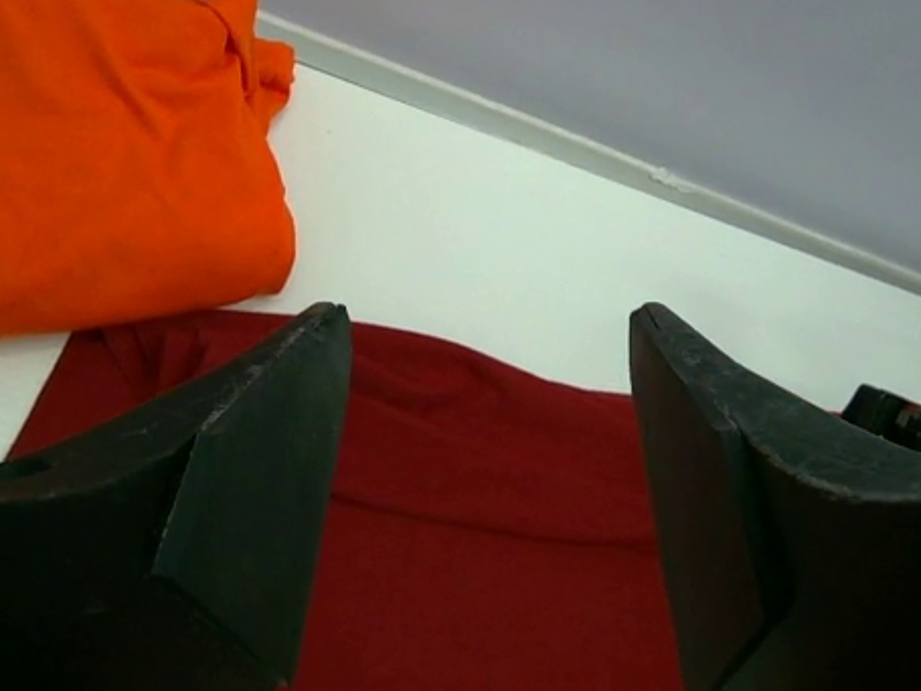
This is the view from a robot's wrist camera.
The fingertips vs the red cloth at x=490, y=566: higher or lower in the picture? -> Higher.
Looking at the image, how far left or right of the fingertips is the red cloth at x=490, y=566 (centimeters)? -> Left: 1.2 centimeters.
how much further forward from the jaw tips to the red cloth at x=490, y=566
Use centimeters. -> Roughly 5.1 centimeters.
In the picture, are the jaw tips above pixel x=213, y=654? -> Yes.
